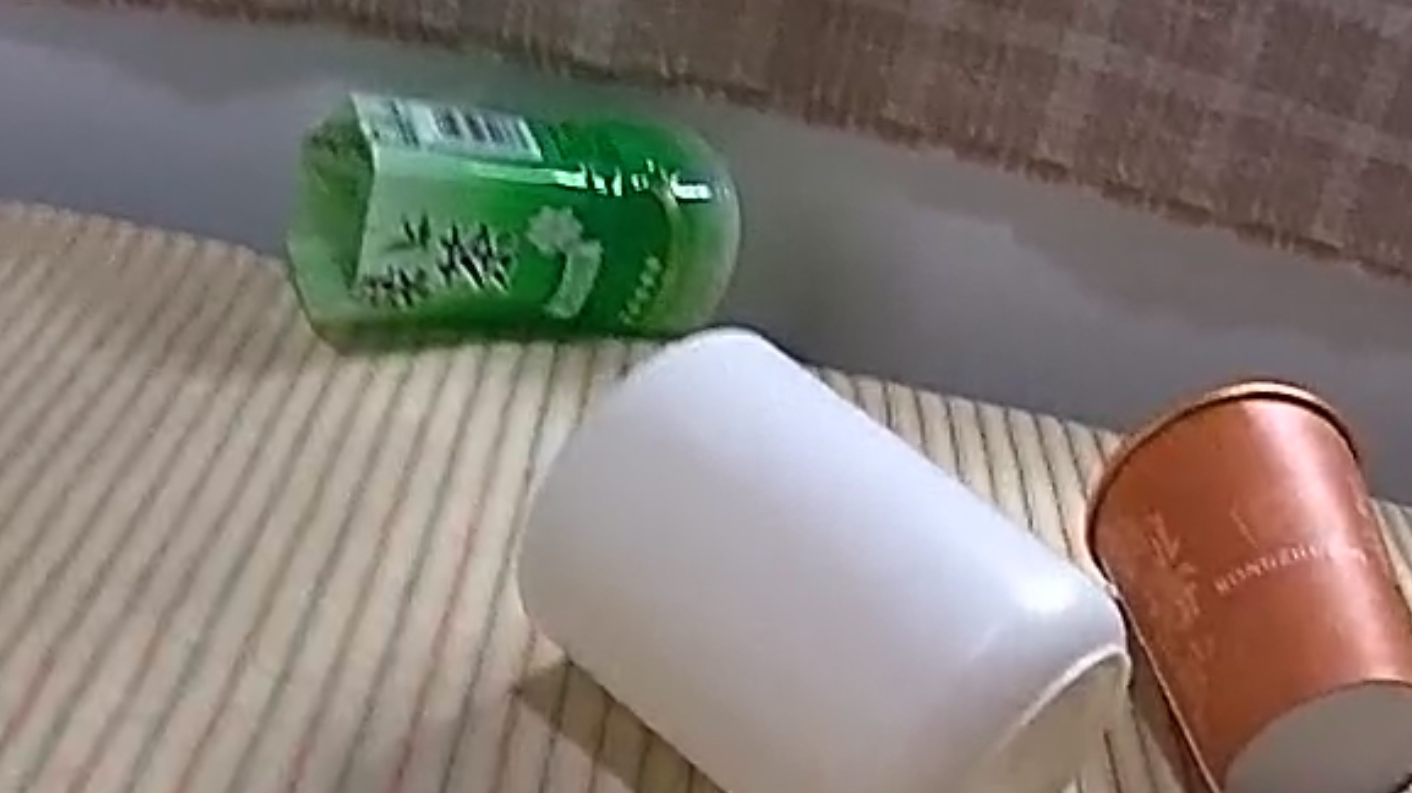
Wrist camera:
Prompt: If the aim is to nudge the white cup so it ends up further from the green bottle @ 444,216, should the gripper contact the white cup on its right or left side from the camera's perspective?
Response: Left

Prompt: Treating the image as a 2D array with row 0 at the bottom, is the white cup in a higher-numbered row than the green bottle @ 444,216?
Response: No

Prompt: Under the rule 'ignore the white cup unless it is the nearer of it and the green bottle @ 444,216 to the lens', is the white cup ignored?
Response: No

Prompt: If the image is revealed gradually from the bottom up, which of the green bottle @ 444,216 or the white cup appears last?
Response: The green bottle

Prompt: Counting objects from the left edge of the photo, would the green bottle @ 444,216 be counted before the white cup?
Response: Yes

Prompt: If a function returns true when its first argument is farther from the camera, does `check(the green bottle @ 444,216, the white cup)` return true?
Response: Yes

